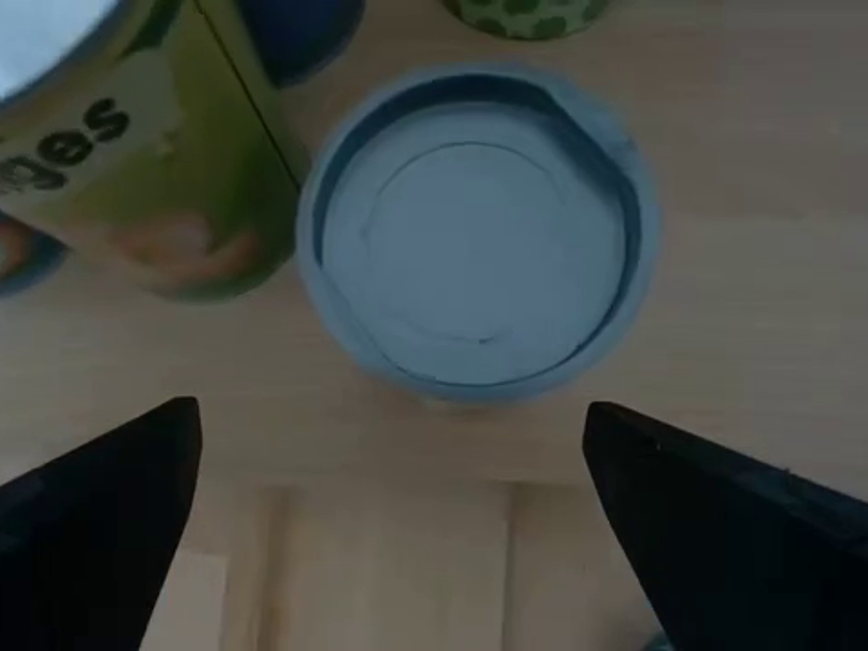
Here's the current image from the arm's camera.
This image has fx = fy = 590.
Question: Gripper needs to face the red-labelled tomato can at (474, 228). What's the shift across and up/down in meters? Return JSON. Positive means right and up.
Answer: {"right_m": 0.013, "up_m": 0.036}

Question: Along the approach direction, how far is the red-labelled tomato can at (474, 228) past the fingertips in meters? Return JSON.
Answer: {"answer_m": 0.014}

